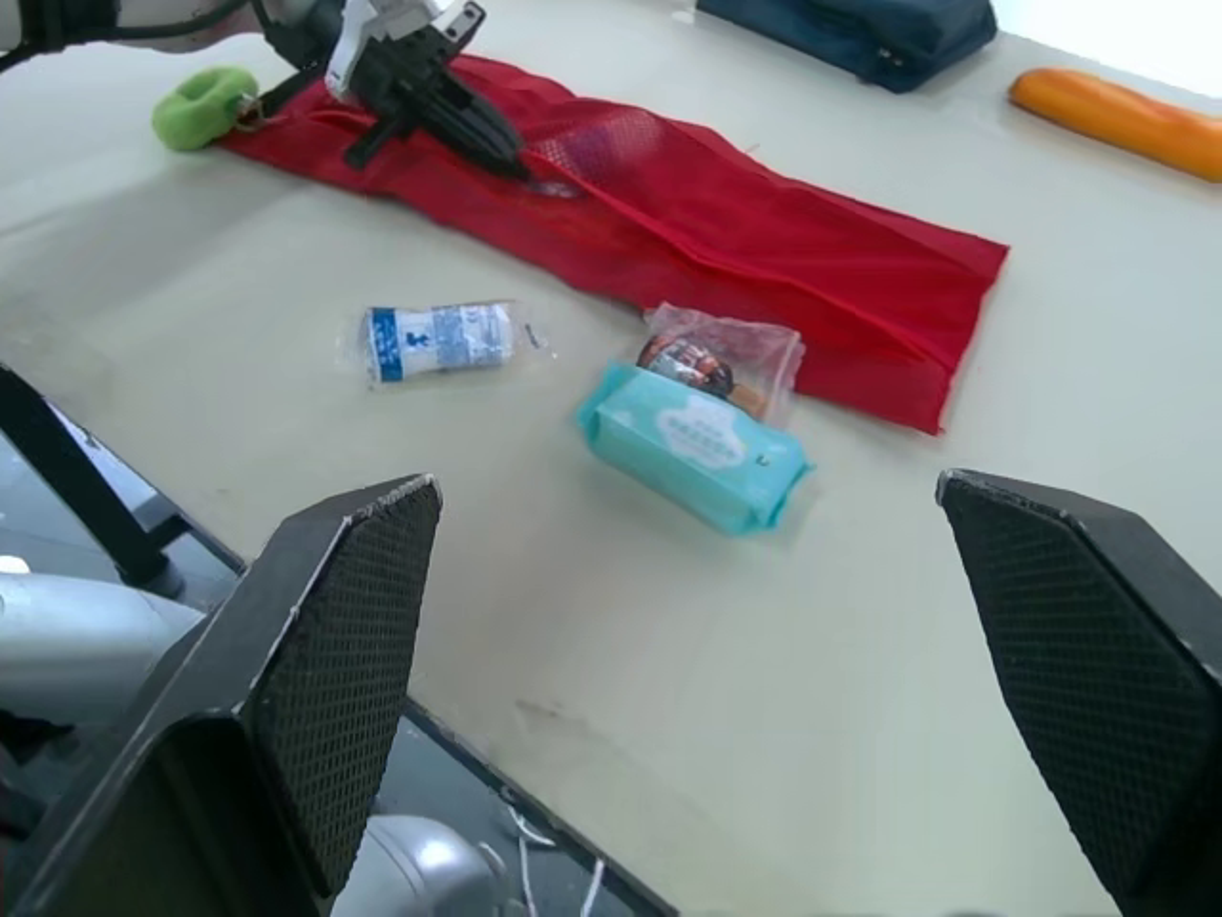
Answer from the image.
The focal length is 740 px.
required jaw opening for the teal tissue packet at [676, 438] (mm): 48
